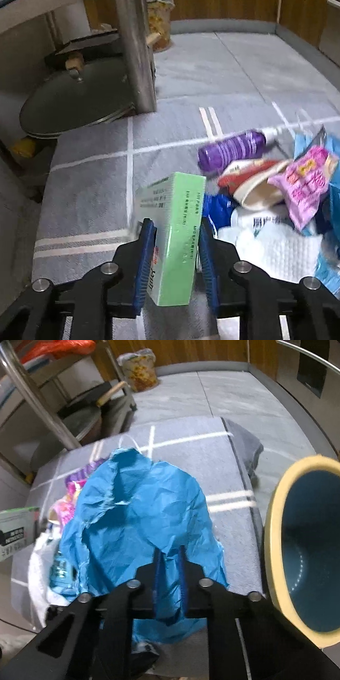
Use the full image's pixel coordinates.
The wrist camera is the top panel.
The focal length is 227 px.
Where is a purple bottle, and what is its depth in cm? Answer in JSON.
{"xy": [232, 150], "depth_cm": 26.7}
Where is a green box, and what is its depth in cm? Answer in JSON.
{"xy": [173, 224], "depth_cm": 11.1}
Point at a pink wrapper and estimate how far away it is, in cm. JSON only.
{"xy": [306, 183], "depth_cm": 18.5}
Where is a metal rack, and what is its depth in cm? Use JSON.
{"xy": [133, 22], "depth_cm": 24.6}
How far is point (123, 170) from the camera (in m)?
0.290
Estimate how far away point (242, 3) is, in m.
1.072
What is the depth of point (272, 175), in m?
0.198
